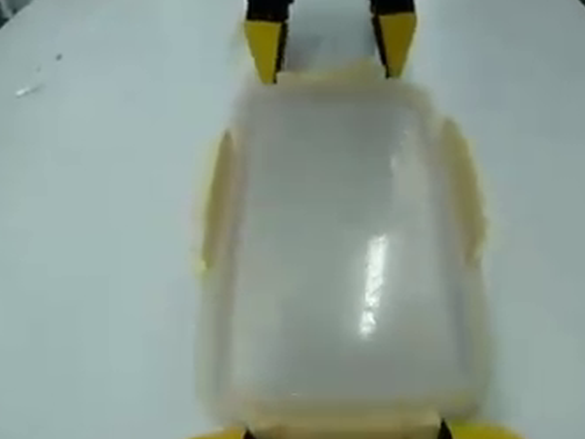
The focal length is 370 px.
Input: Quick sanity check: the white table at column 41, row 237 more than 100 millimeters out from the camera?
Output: yes
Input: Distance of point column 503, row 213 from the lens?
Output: ~151 millimeters
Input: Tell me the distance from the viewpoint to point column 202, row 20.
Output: ~296 millimeters
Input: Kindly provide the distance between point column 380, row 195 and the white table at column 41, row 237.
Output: ~196 millimeters
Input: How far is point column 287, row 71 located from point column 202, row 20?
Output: ~135 millimeters
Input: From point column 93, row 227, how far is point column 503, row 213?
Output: ~208 millimeters
